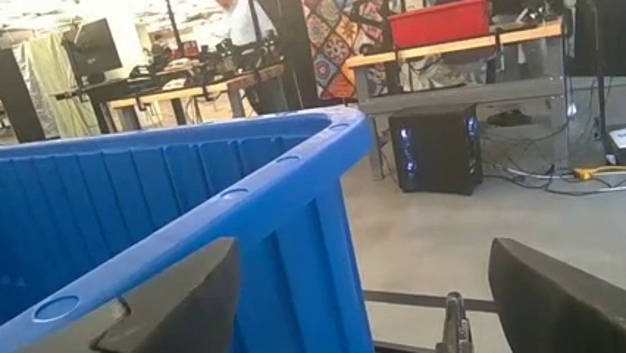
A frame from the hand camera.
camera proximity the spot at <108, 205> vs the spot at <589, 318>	spot at <589, 318>
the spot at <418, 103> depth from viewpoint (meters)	2.98
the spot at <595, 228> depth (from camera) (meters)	2.11
